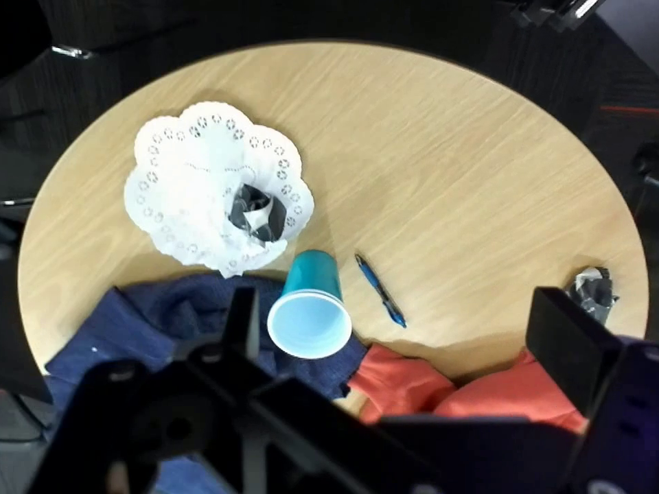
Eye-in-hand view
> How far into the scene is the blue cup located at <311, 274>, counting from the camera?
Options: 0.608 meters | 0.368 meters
0.608 meters
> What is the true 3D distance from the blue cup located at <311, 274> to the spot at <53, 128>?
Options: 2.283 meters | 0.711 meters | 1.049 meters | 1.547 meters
1.049 meters
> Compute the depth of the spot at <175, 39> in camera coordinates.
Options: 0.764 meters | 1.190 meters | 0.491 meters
1.190 meters
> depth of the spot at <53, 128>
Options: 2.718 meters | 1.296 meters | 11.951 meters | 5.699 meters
1.296 meters
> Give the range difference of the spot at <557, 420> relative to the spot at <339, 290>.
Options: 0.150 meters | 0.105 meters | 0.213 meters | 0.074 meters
0.150 meters
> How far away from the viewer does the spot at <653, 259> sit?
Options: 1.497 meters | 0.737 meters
1.497 meters
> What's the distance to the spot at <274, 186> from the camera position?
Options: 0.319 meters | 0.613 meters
0.613 meters
